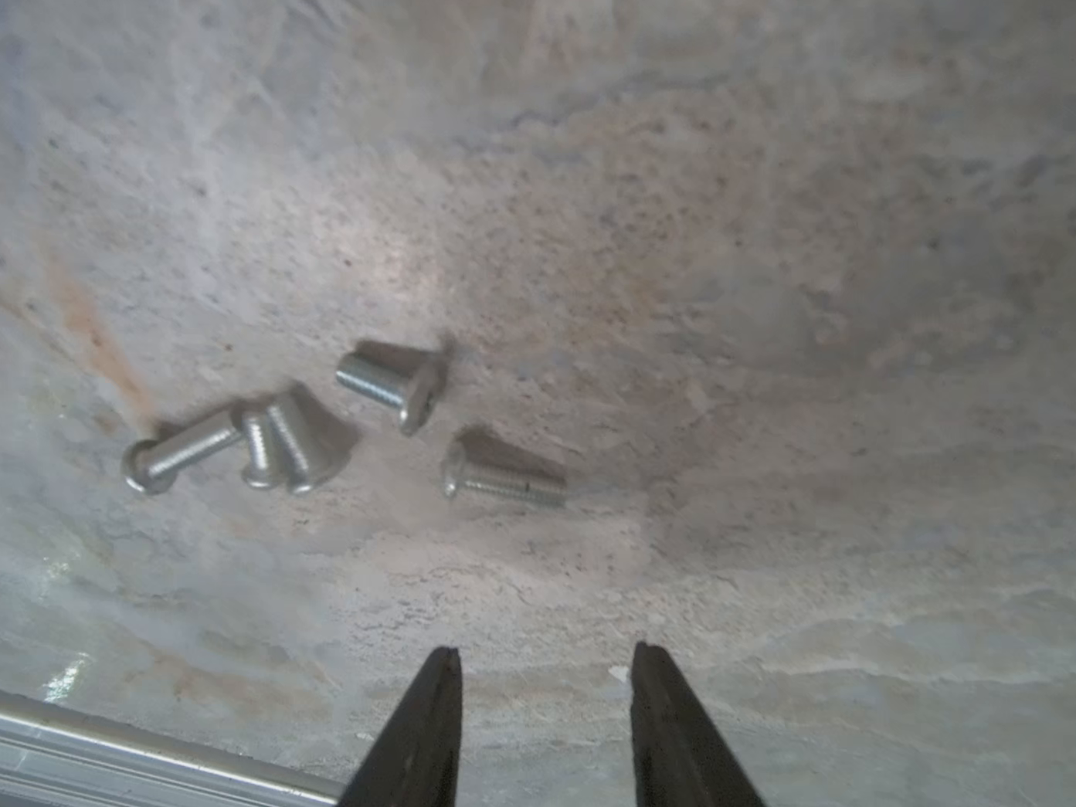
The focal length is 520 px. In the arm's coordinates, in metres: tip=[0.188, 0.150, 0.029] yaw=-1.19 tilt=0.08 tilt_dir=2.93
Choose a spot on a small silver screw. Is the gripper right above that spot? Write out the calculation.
Small silver screw: pixel (524, 486)
Going straight down, the gripper lands at: (553, 568)
Offset right in the image ≈ -0.006 m
Offset up in the image ≈ 0.027 m
Image right, in the arm's axes = (cos(yaw), sin(yaw)) = (cos(-1.19), sin(-1.19)) = (0.372, -0.928)
Image up, in the arm's axes = (-sin(yaw), cos(yaw)) = (0.928, 0.372)
Move = offset right × image right + offset up × image up = -0.006 × (0.372, -0.928) + 0.027 × (0.928, 0.372) = (0.023, 0.016) m
Goal = tip + move = (0.188, 0.150) + (0.023, 0.016) = (0.211, 0.166) m
Length of the move = √(0.023² + 0.016²) = 0.028 m
Lined up (within 0.02 m)? 0.028 ≥ 0.02, so no
